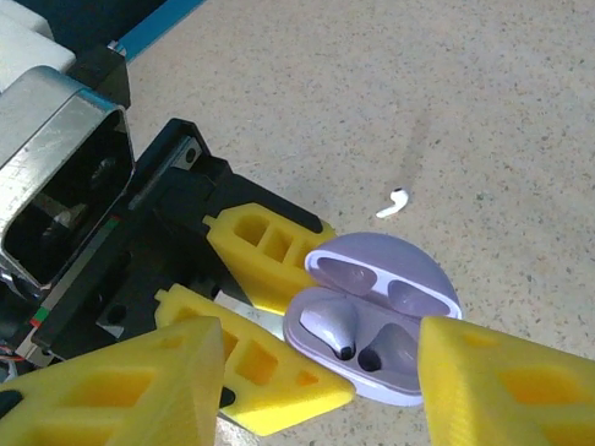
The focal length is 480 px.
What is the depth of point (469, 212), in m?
0.378
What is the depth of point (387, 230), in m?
0.393
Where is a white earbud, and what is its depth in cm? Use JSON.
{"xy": [399, 196], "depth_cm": 39.2}
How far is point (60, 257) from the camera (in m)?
0.134
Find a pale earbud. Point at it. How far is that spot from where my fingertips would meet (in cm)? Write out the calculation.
Where the fingertips would meet: pixel (319, 340), depth ~ 9.3 cm
Pale earbud: pixel (328, 319), depth ~ 14.3 cm
Forward = object depth - fingertip depth = 14.3 - 9.3 = 5.0 cm
Right of the fingertips ~ 0.3 cm
Down from the fingertips ~ 1.2 cm
Total distance = sqrt(forward**2 + right**2 + down**2) = sqrt(5.0**2 + 0.3**2 + 1.2**2) = 5.2 cm
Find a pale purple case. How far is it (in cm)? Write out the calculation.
Location: (397, 286)
Edge pixels: (342, 375), (405, 241)
Size in the image = sqrt((405 - 342)**2 + (375 - 241)**2) = 148 px
Physical size ~ 4.4 cm
Depth = focal length * physical size / size in the image = 480 * 4.4 / 148 = 14.3 cm
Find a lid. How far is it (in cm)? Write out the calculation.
Location: (372, 266)
Edge pixels: (319, 246), (457, 296)
Size in the image = sqrt((457 - 319)**2 + (296 - 246)**2) = 147 px
Physical size ~ 4.3 cm
Depth = focal length * physical size / size in the image = 480 * 4.3 / 147 = 14.0 cm
